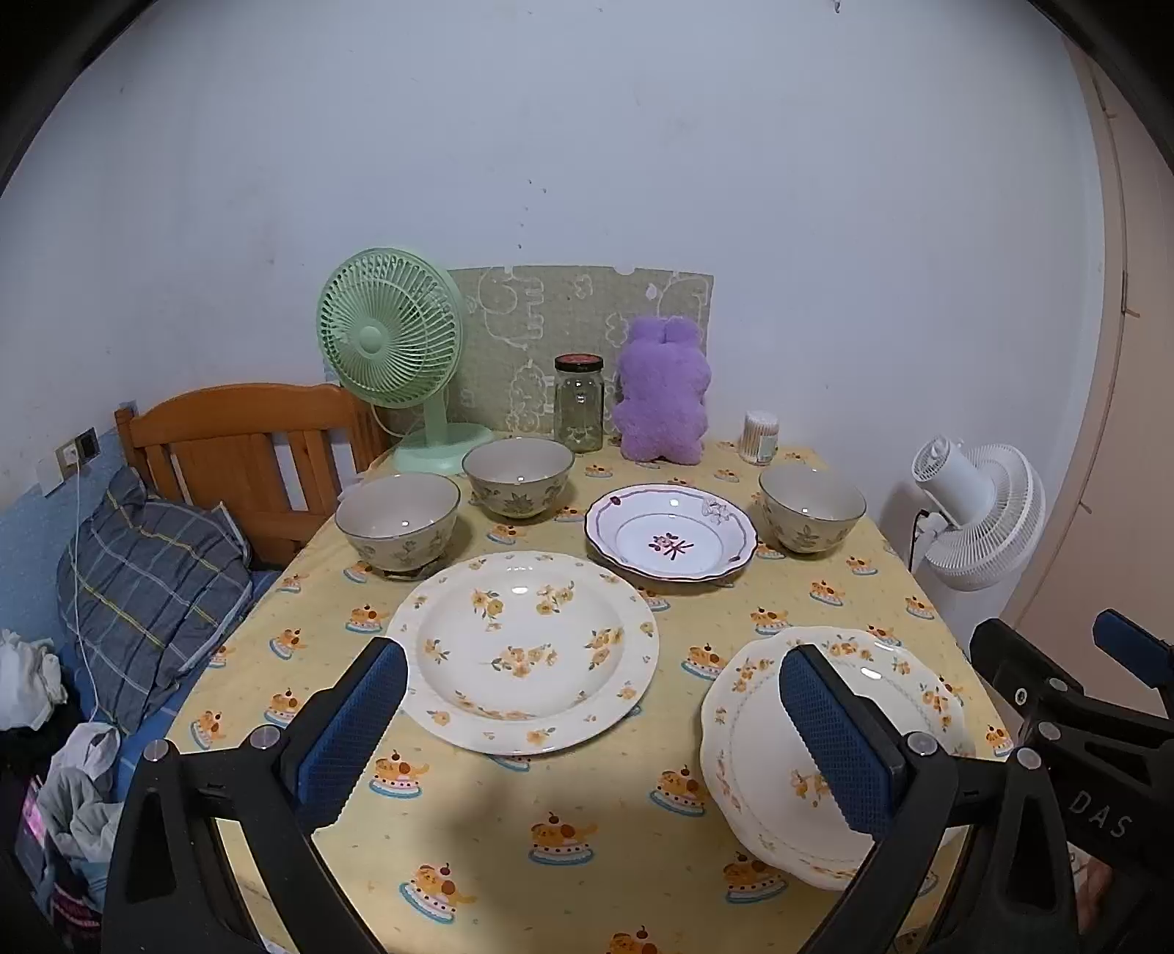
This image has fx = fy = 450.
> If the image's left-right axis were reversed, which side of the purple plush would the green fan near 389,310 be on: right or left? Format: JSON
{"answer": "right"}
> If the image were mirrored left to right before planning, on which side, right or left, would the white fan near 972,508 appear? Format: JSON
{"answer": "left"}
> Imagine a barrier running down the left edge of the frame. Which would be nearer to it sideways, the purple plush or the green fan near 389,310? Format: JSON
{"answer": "the green fan"}
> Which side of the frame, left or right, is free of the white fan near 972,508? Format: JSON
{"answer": "left"}
